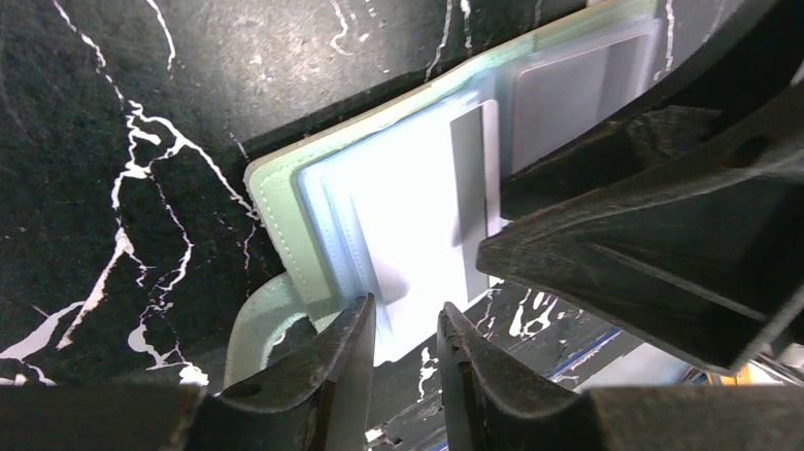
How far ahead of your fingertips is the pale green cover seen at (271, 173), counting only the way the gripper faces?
Along the gripper's pointing direction, the pale green cover seen at (271, 173) lies ahead of the fingertips by 0.7 cm.
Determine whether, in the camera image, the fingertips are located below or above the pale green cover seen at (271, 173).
In the camera image, the fingertips are below the pale green cover seen at (271, 173).
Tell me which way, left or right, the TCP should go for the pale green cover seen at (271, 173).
For alignment with the pale green cover seen at (271, 173), the direction of travel is left.
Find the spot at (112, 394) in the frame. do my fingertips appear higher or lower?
In the frame, the fingertips appear higher than the spot at (112, 394).
